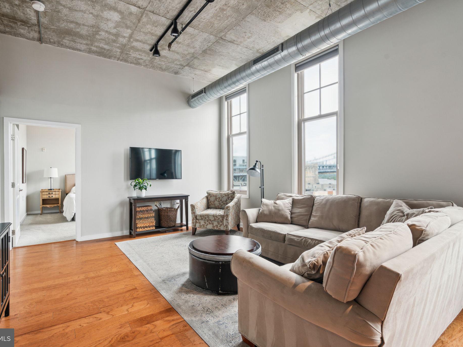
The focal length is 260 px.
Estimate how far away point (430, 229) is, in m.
1.631
